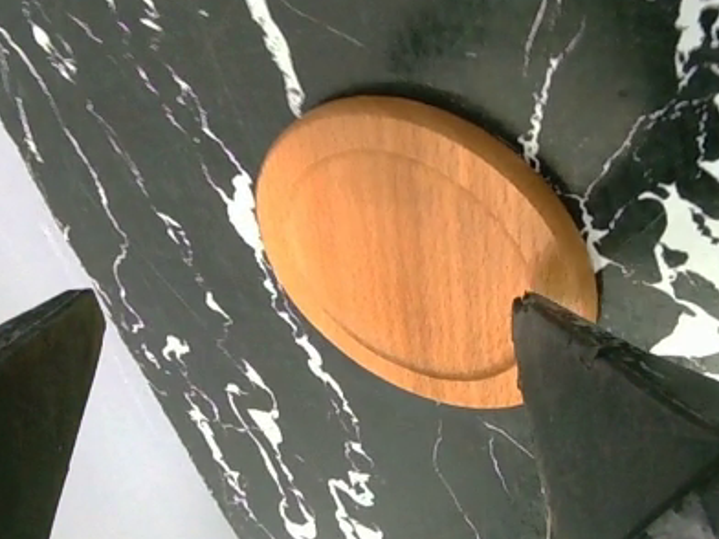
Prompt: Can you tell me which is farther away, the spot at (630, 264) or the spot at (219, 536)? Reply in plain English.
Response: Between the spot at (630, 264) and the spot at (219, 536), the greater distance from the camera belongs to the spot at (219, 536).

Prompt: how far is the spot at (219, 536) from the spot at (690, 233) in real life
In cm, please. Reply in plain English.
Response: Straight-line distance, the spot at (690, 233) to the spot at (219, 536): 35.9 cm.

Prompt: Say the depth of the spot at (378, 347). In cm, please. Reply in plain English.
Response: The photo places the spot at (378, 347) at a depth of 20.3 cm.

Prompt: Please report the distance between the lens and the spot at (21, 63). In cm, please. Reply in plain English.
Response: From where the picture was taken, the spot at (21, 63) is about 22.4 cm away.

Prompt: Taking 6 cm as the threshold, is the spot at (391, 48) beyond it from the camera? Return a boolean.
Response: True

